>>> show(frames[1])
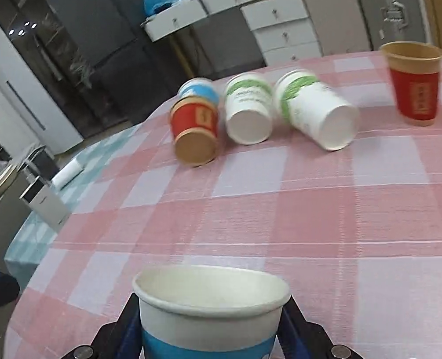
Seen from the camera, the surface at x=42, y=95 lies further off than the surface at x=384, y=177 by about 98.3 inches.
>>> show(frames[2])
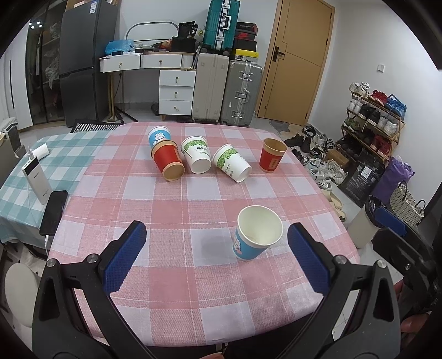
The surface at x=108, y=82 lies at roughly 64.4 inches from the camera.
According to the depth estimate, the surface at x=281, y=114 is 105.0 inches from the camera.
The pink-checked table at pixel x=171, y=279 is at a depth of 9.6 inches.
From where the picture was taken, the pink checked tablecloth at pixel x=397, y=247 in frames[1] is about 6.2 inches away.
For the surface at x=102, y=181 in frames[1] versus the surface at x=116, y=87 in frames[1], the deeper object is the surface at x=116, y=87 in frames[1].
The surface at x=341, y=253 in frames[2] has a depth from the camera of 12.0 inches.
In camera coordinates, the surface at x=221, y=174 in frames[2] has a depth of 18.9 inches.
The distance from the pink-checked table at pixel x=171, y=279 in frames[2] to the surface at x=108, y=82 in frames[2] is 93.6 inches.
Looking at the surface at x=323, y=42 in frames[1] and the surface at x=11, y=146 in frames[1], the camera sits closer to the surface at x=323, y=42 in frames[1].
